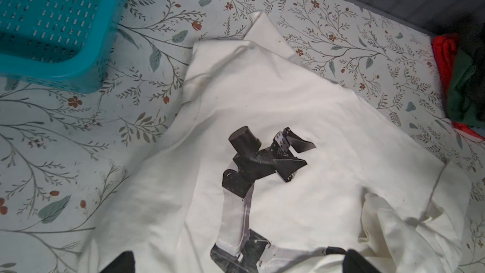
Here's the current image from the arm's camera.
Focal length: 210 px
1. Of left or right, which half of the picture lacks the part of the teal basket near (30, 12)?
right
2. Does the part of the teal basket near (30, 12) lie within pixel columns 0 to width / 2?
yes
